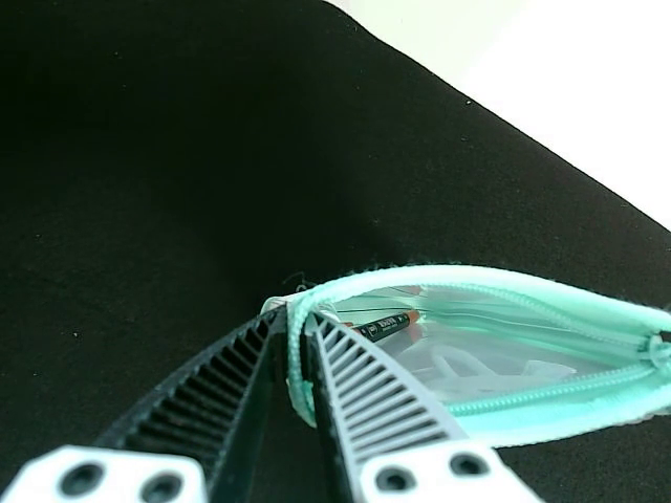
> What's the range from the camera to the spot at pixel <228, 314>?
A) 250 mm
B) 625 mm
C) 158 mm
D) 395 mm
A
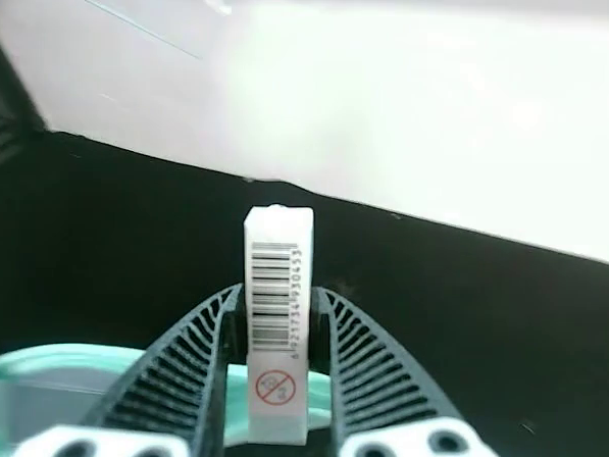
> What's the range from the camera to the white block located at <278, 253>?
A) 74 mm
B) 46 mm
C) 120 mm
C
